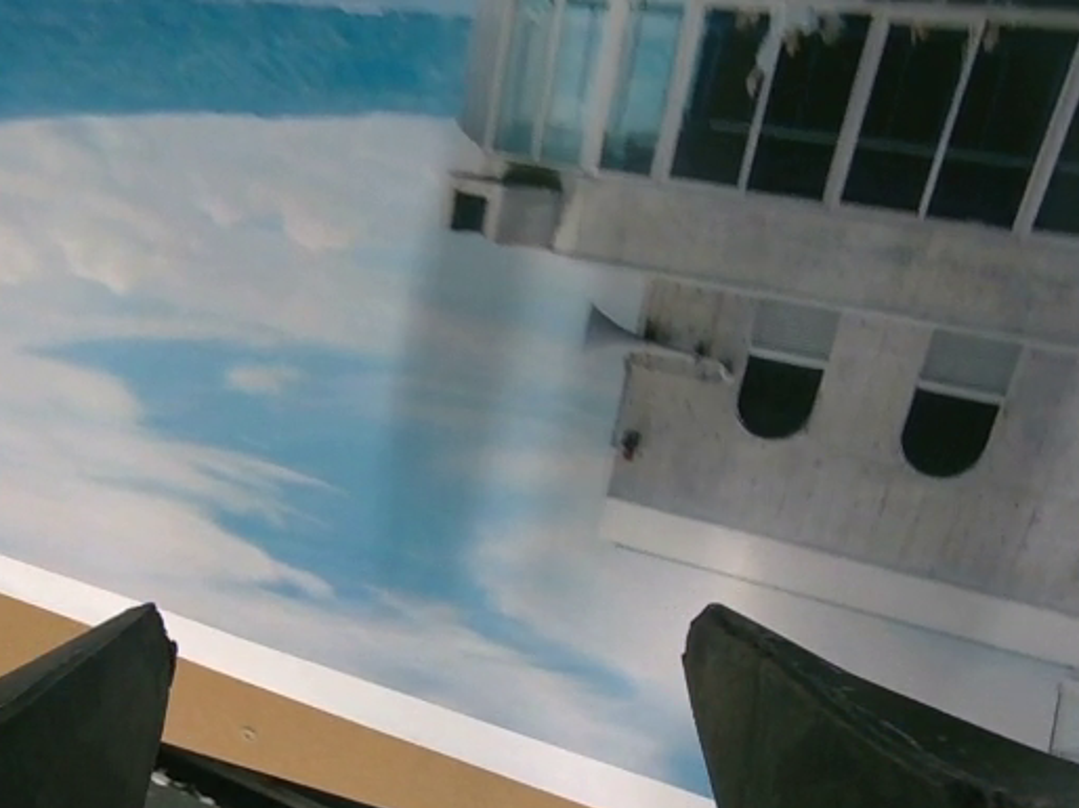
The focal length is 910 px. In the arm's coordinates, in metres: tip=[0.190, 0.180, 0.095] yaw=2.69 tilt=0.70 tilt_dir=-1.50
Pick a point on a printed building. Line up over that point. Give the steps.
Printed building: pixel (949, 204)
Spot straight below the gripper: (567, 495)
Offset right in the picture ≈ 0.077 m
Offset up in the picture ≈ 0.068 m
Picture right, in the arm's axes = (cos(yaw), sin(yaw)) = (cos(2.69), sin(2.69)) = (-0.900, 0.436)
Picture up, in the arm's axes = (-sin(yaw), cos(yaw)) = (-0.436, -0.900)
Move = offset right · picture right + offset up · picture up = 0.077 · (-0.900, 0.436) + 0.068 · (-0.436, -0.900) = (-0.099, -0.028) m
Target = tip + move = (0.190, 0.180) + (-0.099, -0.028) = (0.091, 0.152) m
Length of the move = √((-0.099)² + (-0.028)²) = 0.103 m
Already lined up (within 0.02 m)? 0.103 ≥ 0.02, so no
